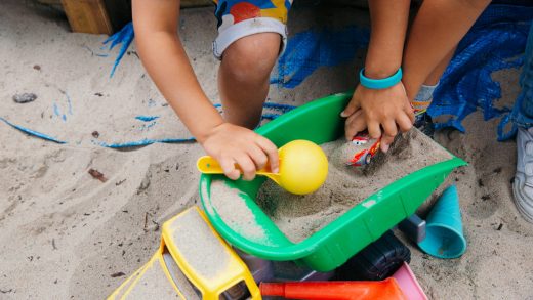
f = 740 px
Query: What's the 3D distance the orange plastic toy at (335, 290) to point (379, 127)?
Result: approx. 9.2 in
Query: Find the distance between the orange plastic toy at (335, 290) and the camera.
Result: approx. 34.8 in
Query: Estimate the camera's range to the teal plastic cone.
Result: approx. 38.4 in
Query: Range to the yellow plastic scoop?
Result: approx. 35.6 in
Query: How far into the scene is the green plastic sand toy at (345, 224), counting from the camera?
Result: approx. 32.8 in
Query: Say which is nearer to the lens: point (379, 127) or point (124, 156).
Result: point (379, 127)
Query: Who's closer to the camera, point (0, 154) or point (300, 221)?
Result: point (300, 221)
